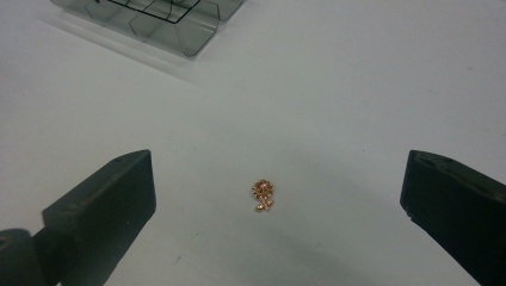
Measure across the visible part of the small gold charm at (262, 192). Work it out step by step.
Actual size ≈ 2.2 cm
Endpoints: (262, 179), (262, 210)
Size in pixels = 210 - 179 = 31 px
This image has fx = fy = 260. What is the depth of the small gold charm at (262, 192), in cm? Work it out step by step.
Distance from the camera = focal length * actual size / size in pixels = 260 * 2.2 / 31 = 18.5 cm
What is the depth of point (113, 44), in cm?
26.6
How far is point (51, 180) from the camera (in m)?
0.192
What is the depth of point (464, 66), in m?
0.243
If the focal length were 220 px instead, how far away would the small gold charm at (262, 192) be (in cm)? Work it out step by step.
Distance from the camera = focal length * actual size / size in pixels = 220 * 2.2 / 31 = 15.6 cm
